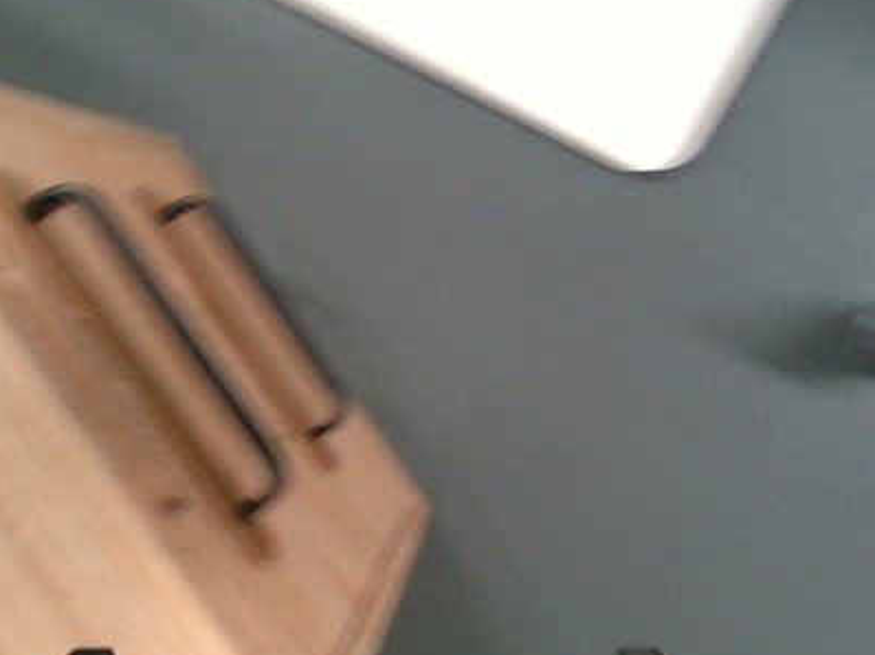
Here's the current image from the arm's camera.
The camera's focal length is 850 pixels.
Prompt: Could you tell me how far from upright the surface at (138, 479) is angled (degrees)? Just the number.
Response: 1

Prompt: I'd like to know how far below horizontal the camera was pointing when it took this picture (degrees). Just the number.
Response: 80

